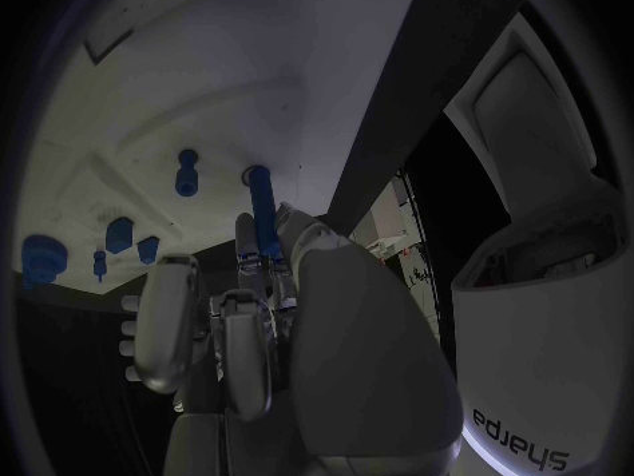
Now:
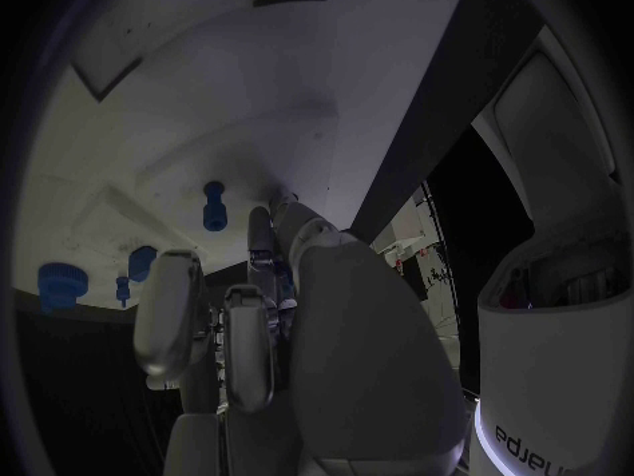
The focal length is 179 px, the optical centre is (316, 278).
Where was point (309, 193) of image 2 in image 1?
[281, 169]
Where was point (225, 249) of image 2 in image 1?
[200, 226]
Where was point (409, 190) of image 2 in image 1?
[385, 179]
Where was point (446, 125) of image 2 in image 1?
[418, 109]
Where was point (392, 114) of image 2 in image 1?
[360, 93]
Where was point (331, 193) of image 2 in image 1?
[303, 172]
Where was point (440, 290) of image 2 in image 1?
[422, 290]
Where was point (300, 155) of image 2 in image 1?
[269, 128]
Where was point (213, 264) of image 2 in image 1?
[191, 244]
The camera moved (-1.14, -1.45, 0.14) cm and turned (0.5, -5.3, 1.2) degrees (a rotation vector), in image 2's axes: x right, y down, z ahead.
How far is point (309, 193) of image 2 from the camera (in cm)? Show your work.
Match in image 1: (281, 169)
Lens distortion: too large to triangulate
Depth by eye ≈ 12.7 cm
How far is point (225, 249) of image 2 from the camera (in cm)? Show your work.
Match in image 1: (200, 226)
Lens distortion: too large to triangulate
Depth by eye ≈ 16.4 cm
